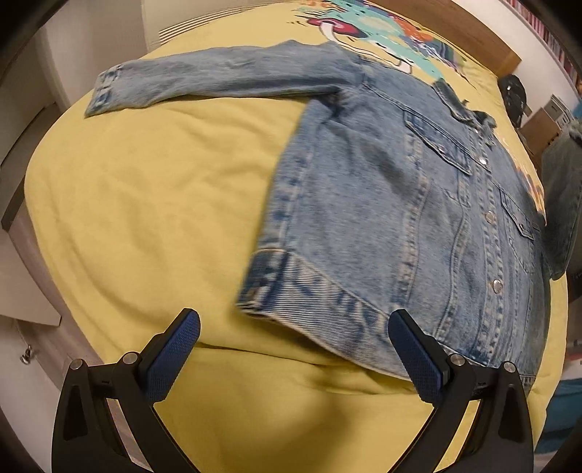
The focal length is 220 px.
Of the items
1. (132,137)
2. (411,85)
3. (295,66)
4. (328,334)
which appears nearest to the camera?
(328,334)

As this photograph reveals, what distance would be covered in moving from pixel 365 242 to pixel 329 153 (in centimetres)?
9.2

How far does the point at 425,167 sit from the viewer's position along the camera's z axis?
21.8 cm

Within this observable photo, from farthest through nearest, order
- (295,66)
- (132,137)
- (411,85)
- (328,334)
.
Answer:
1. (411,85)
2. (295,66)
3. (132,137)
4. (328,334)

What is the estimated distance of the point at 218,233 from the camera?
0.536 ft

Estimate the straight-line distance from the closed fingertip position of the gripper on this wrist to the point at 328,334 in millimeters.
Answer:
29

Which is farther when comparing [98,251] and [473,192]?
[473,192]

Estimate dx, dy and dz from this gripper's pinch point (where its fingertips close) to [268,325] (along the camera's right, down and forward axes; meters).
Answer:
(-0.014, 0.016, 0.008)

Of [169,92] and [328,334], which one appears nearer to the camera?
[328,334]

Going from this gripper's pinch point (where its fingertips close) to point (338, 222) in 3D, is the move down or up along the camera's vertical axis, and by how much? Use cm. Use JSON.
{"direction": "up", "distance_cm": 5.3}

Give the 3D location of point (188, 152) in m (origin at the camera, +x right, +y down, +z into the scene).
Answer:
(-0.096, -0.087, 0.183)

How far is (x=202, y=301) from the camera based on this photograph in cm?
14.1

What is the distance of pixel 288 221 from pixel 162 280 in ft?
0.327

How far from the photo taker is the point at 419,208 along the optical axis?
198 mm

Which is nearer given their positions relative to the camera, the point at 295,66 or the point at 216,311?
the point at 216,311

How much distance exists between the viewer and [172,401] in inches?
4.71

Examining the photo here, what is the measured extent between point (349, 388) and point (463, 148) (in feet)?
1.203

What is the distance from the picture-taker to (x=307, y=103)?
8.03 inches

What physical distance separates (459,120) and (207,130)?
0.428 meters

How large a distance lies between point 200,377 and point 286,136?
8.52 inches

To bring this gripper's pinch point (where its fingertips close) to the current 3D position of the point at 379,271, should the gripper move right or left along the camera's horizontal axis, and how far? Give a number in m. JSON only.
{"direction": "right", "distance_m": 0.068}

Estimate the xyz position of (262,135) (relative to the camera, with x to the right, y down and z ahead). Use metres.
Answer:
(-0.028, -0.106, 0.197)

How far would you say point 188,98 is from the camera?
20.6cm

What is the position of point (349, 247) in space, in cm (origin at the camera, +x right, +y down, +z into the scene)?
(4.3, 0.1, 16.8)

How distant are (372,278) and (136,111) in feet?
1.062

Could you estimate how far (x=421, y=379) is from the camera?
0.218ft

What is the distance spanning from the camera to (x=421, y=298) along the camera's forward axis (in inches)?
6.49
